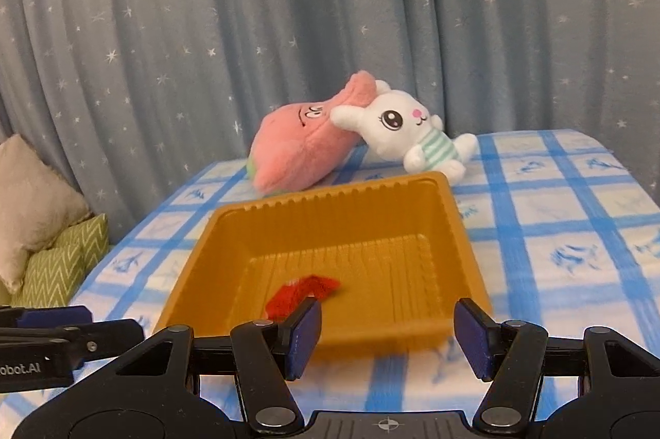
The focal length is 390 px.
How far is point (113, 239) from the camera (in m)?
1.017
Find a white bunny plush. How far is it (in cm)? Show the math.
Location: (395, 126)
Endpoints: (365, 107), (465, 170)
Size in the image = sqrt((465 - 365)^2 + (170 - 107)^2) = 118 px
Real size: about 15.4 cm
Depth = focal length * real size / size in the image = 390 * 15.4 / 118 = 50.9 cm
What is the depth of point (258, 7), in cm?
66.5
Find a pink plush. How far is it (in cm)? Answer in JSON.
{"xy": [295, 146], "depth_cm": 52.3}
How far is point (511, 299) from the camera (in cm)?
33.8
